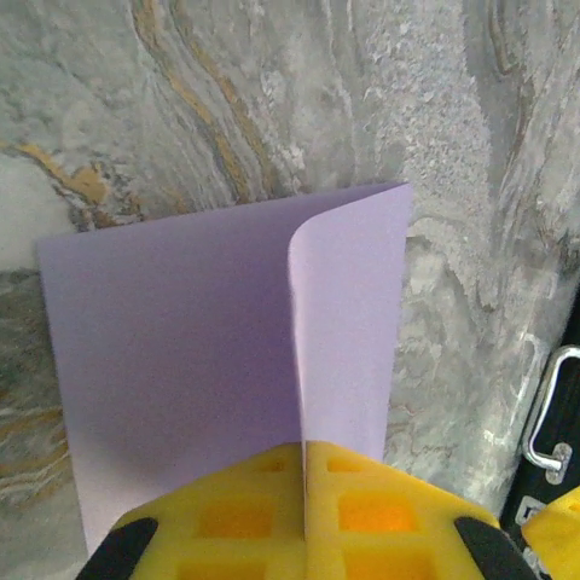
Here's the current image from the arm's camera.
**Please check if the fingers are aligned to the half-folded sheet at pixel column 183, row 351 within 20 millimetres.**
No.

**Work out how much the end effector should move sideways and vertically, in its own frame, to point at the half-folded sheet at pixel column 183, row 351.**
Move the gripper 2.2 centimetres to the left and 2.4 centimetres up.

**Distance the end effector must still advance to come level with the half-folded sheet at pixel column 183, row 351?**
That'd be 0.5 centimetres.

